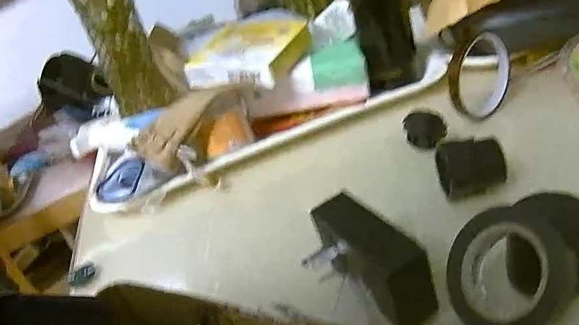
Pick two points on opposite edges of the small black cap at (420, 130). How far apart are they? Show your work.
Physical size: about 3.6 cm
Endpoints: (406, 135), (445, 123)
Apparent size = sqrt((445 - 406)^2 + (135 - 123)^2) = 41 px
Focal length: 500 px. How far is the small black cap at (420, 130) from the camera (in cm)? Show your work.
Distance = focal length * physical size / apparent size = 500 * 3.6 / 41 = 43.9 cm
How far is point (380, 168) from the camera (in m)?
0.436
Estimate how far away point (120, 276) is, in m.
0.409
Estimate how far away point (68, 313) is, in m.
0.234
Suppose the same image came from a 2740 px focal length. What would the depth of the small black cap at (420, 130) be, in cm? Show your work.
Distance = focal length * physical size / apparent size = 2740 * 3.6 / 41 = 240.6 cm
